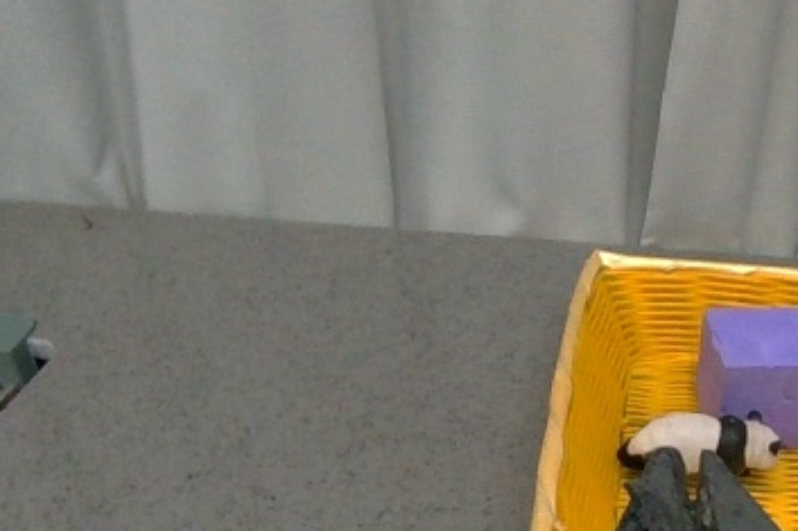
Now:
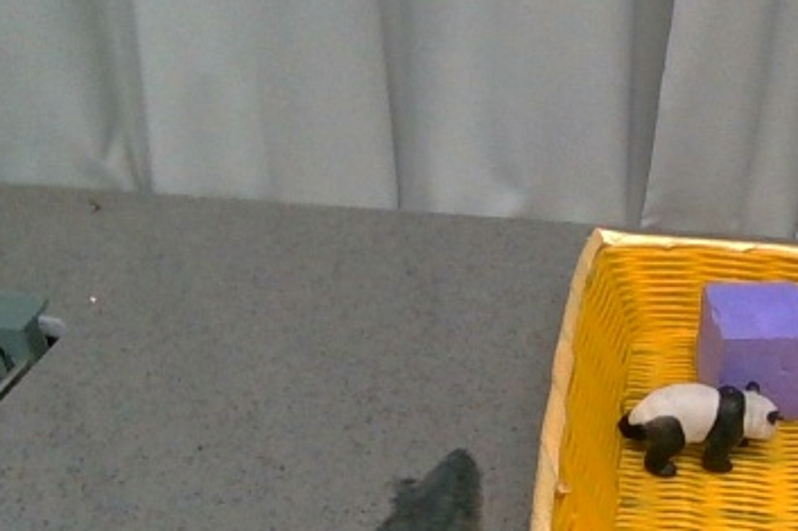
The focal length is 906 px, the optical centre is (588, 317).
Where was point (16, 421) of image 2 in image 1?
[2, 448]
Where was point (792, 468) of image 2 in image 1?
[794, 499]
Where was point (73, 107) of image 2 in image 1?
[65, 123]
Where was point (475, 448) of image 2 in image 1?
[471, 477]
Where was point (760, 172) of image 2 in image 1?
[762, 191]
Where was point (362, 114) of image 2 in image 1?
[358, 131]
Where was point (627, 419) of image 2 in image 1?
[626, 448]
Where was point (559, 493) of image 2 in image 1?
out of view
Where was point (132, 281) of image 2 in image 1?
[123, 301]
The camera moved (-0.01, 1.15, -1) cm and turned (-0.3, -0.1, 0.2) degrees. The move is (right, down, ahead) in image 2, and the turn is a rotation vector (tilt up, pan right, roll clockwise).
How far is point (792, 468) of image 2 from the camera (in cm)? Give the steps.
In image 1: (794, 499)
Lens distortion: small
With the camera's turn undone = (794, 499) rotated by (0.3, 0.1, -0.2) degrees = (796, 493)
Parallax in y = 493 - 468 = 25 px
Pixels from centre = 493 - 317 = 176 px
Depth = (focal length × move down - pixels from centre × move ahead) / parallax = (906 × 1.15 - 176 × (-1)) / 25 = (1041.9 - (-176)) / 25 = 1217.9 / 25 = 48.7 cm
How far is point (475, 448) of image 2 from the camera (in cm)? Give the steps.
In image 1: (471, 477)
Lens distortion: small
With the camera's turn undone = (471, 477) rotated by (0.3, 0.1, -0.2) degrees = (473, 472)
Parallax in y = 472 - 448 = 24 px
Pixels from centre = 472 - 317 = 155 px
Depth = (focal length × move down - pixels from centre × move ahead) / parallax = (906 × 1.15 - 155 × (-1)) / 24 = (1041.9 - (-155)) / 24 = 1196.9 / 24 = 49.9 cm
